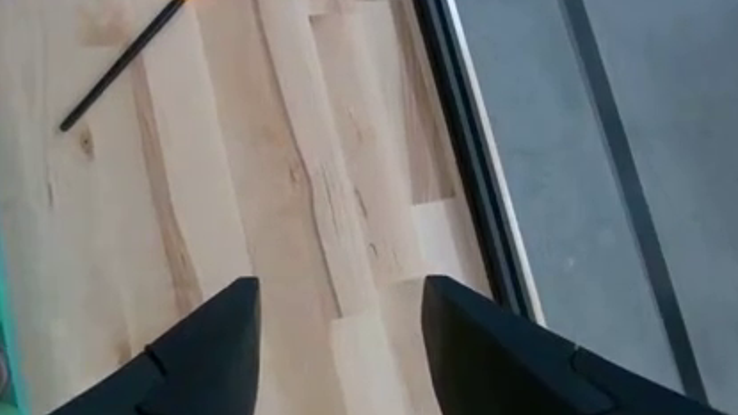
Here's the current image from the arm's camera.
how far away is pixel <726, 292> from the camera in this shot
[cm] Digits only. 182
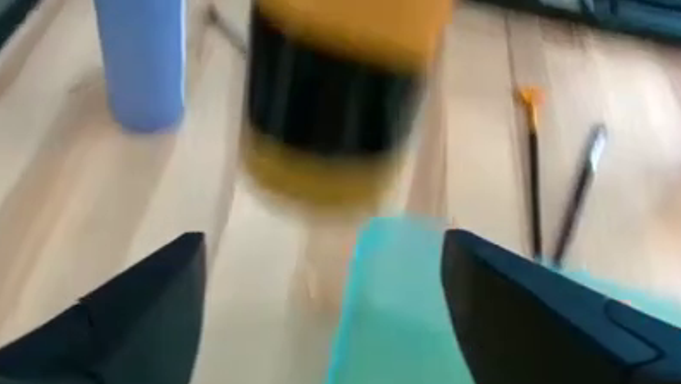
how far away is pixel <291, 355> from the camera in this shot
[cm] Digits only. 28
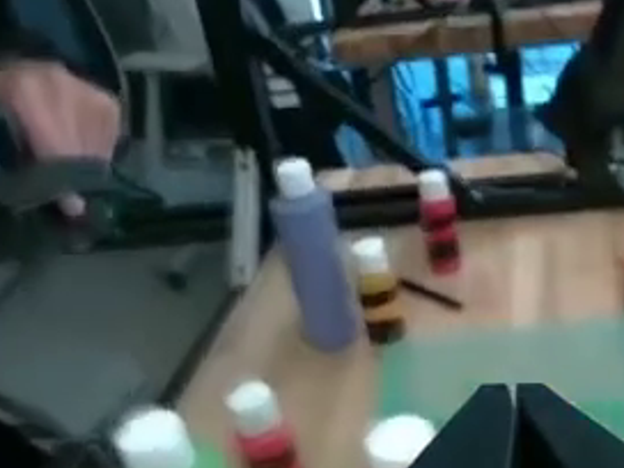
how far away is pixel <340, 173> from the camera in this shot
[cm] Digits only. 103
